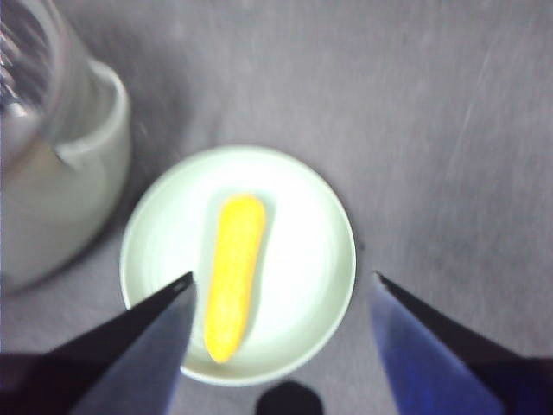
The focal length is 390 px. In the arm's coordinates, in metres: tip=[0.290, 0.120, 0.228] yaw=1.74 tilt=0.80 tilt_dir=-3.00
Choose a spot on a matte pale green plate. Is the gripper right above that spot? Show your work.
Matte pale green plate: at (304, 277)
Going straight down, the gripper lands at: (272, 341)
Gap right in the image ≈ 0.028 m
Gap up in the image ≈ 0.055 m
Image right, in the arm's axes = (cos(yaw), sin(yaw)) = (cos(1.74), sin(1.74)) = (-0.168, 0.986)
Image up, in the arm's axes = (-sin(yaw), cos(yaw)) = (-0.986, -0.168)
Move = gap right · image right + gap up · image up = 0.028 · (-0.168, 0.986) + 0.055 · (-0.986, -0.168) = (-0.059, 0.018) m
Target = tip + move = (0.290, 0.120) + (-0.059, 0.018) = (0.231, 0.138) m
Distance to move = √((-0.059)² + 0.018²) = 0.062 m
Lined up (within 0.02 m)? 0.062 ≥ 0.02, so no
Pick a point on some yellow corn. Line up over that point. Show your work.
Yellow corn: at (243, 212)
Going straight down, the gripper lands at: (272, 341)
Gap right in the image ≈ -0.029 m
Gap up in the image ≈ 0.100 m
Image right, in the arm's axes = (cos(yaw), sin(yaw)) = (cos(1.74), sin(1.74)) = (-0.168, 0.986)
Image up, in the arm's axes = (-sin(yaw), cos(yaw)) = (-0.986, -0.168)
Move = gap right · image right + gap up · image up = -0.029 · (-0.168, 0.986) + 0.100 · (-0.986, -0.168) = (-0.094, -0.045) m
Target = tip + move = (0.290, 0.120) + (-0.094, -0.045) = (0.196, 0.075) m
Distance to move = √((-0.094)² + (-0.045)²) = 0.104 m
Lined up already (within 0.02 m)? 0.104 ≥ 0.02, so no
